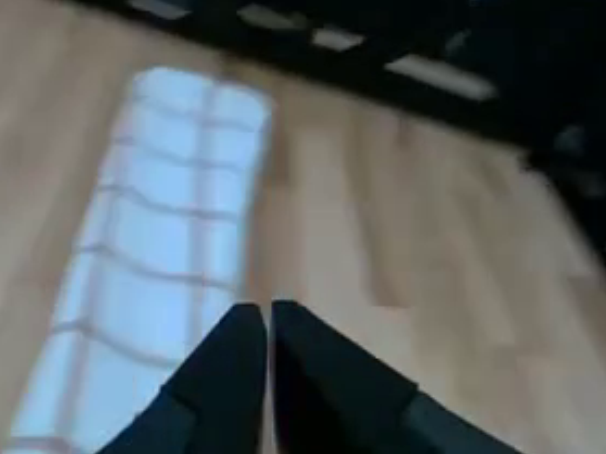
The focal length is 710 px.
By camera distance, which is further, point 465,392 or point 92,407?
point 465,392

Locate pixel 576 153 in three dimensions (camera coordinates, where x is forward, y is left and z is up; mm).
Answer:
(829, -301, 83)

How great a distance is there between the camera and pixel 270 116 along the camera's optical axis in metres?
0.647

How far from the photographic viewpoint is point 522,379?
18.72 inches

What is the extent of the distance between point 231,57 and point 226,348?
26.47 inches

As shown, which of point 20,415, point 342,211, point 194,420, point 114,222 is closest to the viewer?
point 194,420

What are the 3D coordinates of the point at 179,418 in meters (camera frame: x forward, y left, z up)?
(0.067, 0.012, -0.018)

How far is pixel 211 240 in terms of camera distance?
43.5 cm

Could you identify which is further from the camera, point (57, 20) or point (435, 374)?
point (57, 20)

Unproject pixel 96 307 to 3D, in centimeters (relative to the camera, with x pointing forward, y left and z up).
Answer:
(34.7, 10.5, -4.1)

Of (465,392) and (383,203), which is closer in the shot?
(465,392)

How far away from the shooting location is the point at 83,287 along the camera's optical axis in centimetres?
35.0

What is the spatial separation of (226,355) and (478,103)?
31.55 inches

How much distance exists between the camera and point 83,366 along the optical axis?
312 millimetres

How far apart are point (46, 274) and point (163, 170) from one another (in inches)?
4.98

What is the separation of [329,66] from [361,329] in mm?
396

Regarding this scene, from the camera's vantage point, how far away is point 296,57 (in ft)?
2.467

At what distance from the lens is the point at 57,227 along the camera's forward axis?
1.346 ft

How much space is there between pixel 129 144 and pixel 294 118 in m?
0.217

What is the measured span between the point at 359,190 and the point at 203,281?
228 mm

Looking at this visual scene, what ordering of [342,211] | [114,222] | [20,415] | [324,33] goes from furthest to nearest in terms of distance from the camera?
[324,33] > [342,211] > [114,222] > [20,415]

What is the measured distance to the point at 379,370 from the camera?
8.3 cm

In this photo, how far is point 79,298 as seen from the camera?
0.343 metres
